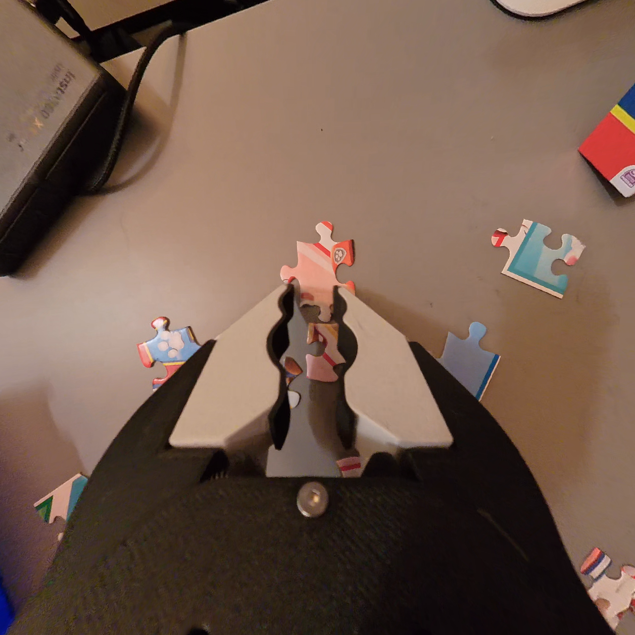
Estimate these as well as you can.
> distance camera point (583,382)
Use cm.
about 15.4 centimetres
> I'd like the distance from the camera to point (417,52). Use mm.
about 153 millimetres
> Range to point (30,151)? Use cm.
about 13.1 centimetres
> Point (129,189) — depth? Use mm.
about 158 millimetres
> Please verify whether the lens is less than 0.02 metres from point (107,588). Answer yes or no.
no
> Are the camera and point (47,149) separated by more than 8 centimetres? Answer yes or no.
yes
